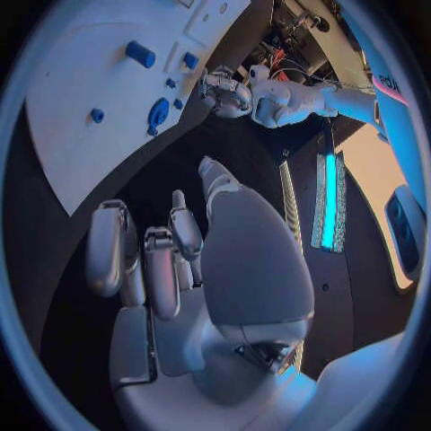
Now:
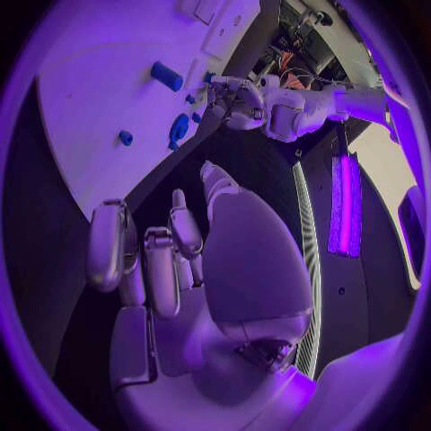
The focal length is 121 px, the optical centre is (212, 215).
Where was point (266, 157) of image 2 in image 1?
[253, 154]
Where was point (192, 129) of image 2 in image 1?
[174, 116]
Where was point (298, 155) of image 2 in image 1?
[285, 155]
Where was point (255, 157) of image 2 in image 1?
[242, 153]
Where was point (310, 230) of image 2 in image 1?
[294, 227]
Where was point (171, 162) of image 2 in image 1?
[152, 148]
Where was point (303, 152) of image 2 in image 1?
[290, 152]
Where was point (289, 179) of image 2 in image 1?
[275, 177]
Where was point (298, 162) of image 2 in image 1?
[285, 162]
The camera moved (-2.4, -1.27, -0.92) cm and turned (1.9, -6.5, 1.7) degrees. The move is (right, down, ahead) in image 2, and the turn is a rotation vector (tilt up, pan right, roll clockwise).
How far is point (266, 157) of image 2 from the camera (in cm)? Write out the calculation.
In image 1: (253, 154)
Lens distortion: too large to triangulate
Depth by eye ~ 168.8 cm
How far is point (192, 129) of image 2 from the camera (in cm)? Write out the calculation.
In image 1: (174, 116)
Lens distortion: too large to triangulate
Depth by eye ~ 36.3 cm
